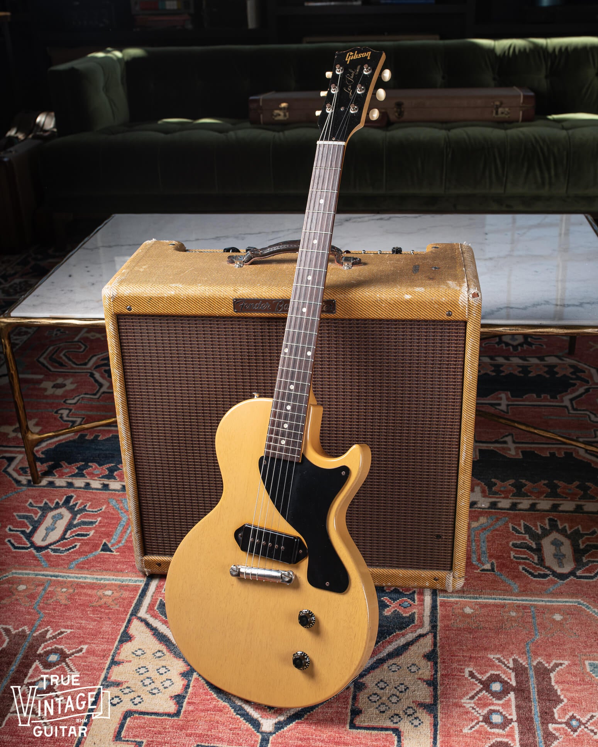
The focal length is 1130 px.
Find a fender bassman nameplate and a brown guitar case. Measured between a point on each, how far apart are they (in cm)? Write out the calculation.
Fender bassman nameplate: pixel (272, 305), depth ≈ 168.3 cm
Brown guitar case: pixel (406, 106), depth ≈ 343.9 cm
Gap across the image ≈ 80.3 cm
Depth gap = 343.9 - 168.3 = 175.6 cm
Straight-line distance = √(gap across the image² + depth gap²) = √(80.3² + 175.6²) = 193.1 cm
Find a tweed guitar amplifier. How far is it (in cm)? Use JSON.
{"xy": [354, 381], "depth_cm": 172.9}
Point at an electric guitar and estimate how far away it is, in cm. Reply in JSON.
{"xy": [287, 490], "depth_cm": 159.7}
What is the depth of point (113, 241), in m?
2.386
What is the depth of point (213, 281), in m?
1.711
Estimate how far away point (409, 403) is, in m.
1.728
